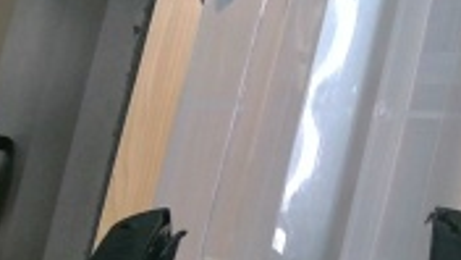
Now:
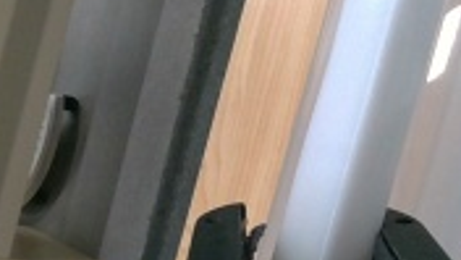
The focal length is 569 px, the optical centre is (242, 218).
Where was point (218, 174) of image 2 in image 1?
[126, 185]
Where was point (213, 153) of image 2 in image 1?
[121, 166]
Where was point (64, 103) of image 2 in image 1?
out of view
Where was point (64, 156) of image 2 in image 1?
out of view
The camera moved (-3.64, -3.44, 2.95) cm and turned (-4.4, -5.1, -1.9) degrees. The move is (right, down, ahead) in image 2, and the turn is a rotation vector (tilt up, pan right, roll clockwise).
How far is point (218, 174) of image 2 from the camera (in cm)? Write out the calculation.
Same point in image 1: (126, 185)
Lens distortion: small
Corrected for the turn = (126, 185) rotated by (4.4, 5.1, 1.9) degrees = (179, 139)
Disparity in x = 179 - 218 = -39 px
Pixels from centre = 179 - 242 = -63 px
Depth = (focal length * move right - pixels from centre * move ahead) / disparity = (569 * (-3.64) - (-63) * 2.95) / (-39) = (-2071.16 - (-185.85)) / (-39) = -1885.31 / (-39) = 48.3 cm
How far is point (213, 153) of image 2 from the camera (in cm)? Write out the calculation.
Same point in image 1: (121, 166)
Lens distortion: small
Corrected for the turn = (121, 166) rotated by (4.4, 5.1, 1.9) degrees = (175, 119)
Disparity in x = 175 - 213 = -38 px
Pixels from centre = 175 - 242 = -67 px
Depth = (focal length * move right - pixels from centre * move ahead) / disparity = (569 * (-3.64) - (-67) * 2.95) / (-38) = (-2071.16 - (-197.65)) / (-38) = -1873.51 / (-38) = 49.3 cm
